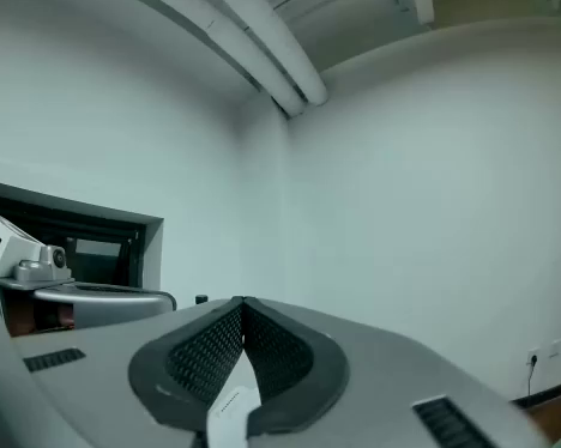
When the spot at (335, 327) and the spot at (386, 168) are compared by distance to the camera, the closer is the spot at (335, 327).
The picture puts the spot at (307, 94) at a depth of 49.6 inches.
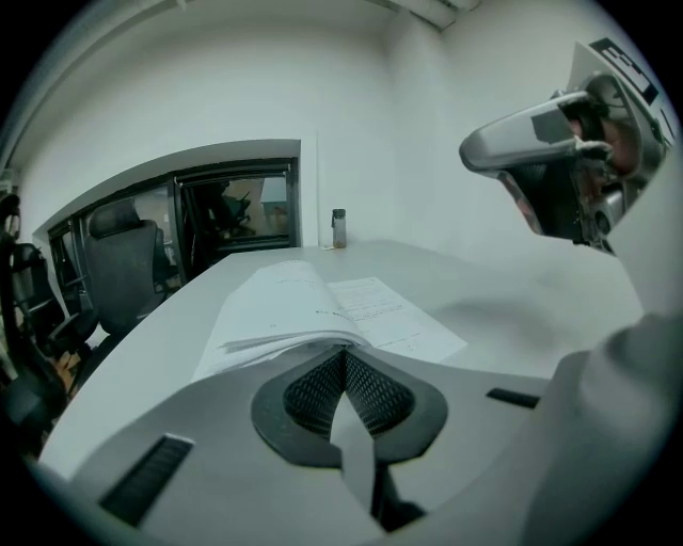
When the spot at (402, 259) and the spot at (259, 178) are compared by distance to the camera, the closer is the spot at (402, 259).
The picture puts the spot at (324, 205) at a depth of 34.8 inches.
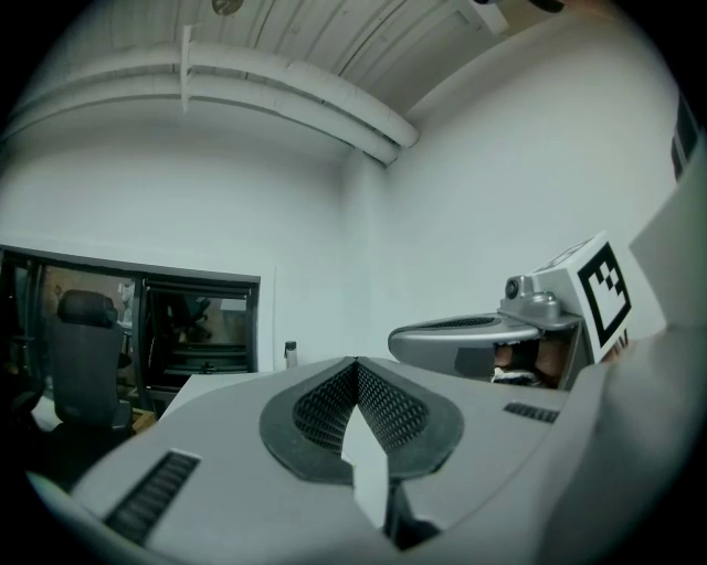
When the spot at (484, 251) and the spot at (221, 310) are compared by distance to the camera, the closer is the spot at (484, 251).
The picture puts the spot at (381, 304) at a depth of 39.7 inches.
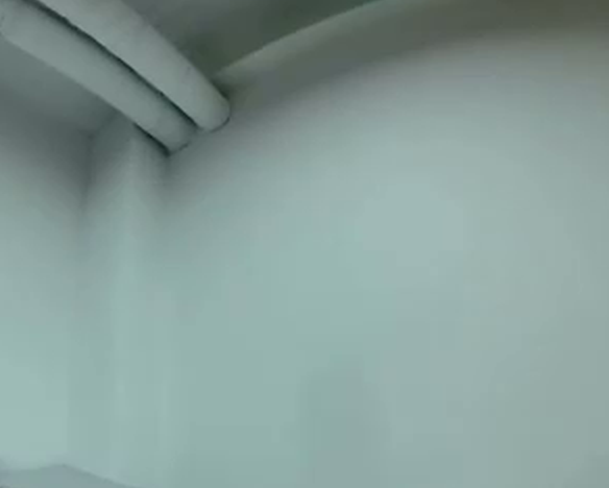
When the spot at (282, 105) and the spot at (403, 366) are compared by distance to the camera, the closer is the spot at (403, 366).
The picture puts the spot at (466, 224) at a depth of 38.7 inches.
